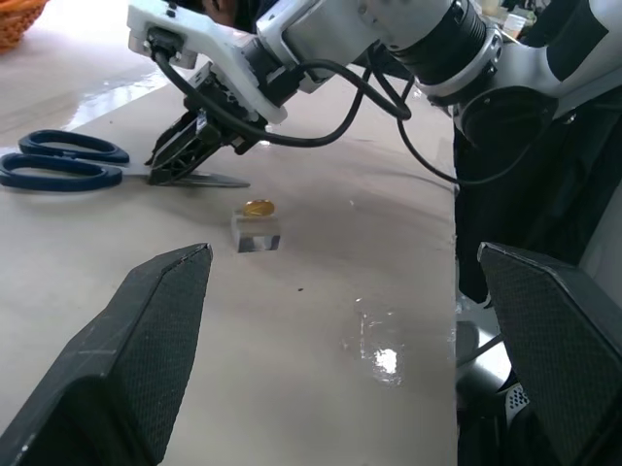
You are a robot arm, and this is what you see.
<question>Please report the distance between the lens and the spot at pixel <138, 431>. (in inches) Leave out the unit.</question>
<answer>2.4</answer>
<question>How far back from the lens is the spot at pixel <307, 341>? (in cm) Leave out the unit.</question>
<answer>19.7</answer>
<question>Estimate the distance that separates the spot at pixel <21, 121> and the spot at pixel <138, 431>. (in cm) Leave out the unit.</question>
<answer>34.4</answer>
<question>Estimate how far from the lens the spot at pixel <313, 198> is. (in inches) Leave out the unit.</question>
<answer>12.2</answer>
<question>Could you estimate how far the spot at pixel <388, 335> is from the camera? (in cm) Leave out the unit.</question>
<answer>21.2</answer>
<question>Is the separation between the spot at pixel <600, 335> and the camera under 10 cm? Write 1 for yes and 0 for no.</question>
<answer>1</answer>
